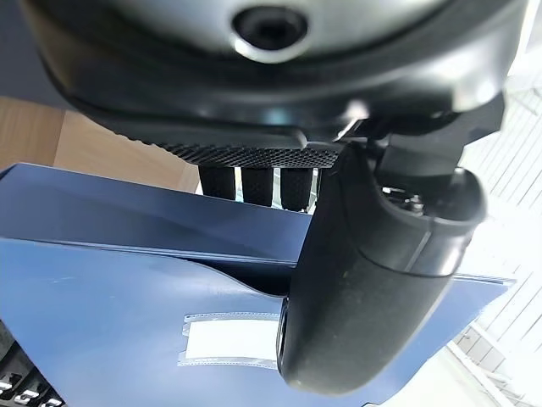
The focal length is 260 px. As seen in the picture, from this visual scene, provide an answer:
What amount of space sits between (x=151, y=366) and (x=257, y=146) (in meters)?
0.142

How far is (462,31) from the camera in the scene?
1.75 inches

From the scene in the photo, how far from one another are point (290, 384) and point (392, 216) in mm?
79

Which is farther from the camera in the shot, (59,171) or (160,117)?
(59,171)

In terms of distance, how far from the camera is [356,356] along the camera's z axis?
78 mm

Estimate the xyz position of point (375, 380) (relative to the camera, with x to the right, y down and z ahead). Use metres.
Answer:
(0.063, 0.113, 0.178)

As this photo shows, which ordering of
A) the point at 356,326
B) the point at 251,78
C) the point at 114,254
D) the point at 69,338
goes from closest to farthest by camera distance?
the point at 251,78 → the point at 356,326 → the point at 114,254 → the point at 69,338

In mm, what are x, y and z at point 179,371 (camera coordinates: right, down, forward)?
(-59, 89, 148)

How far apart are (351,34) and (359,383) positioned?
0.100 meters

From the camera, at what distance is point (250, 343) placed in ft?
0.447

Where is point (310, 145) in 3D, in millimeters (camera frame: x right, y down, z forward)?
(9, -21, 81)

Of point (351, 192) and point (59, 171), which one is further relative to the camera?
point (59, 171)

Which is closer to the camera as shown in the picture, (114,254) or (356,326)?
(356,326)

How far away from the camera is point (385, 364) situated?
0.079 metres

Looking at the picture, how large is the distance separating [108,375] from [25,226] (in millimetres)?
101

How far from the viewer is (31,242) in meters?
0.091

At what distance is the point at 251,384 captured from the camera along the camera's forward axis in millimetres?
165

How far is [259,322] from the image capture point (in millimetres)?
123

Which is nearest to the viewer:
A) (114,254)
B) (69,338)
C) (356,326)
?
(356,326)

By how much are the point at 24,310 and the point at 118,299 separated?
0.115ft

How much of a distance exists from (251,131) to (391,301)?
0.053 meters

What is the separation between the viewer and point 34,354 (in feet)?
0.407

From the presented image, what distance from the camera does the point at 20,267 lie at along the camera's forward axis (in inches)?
3.70
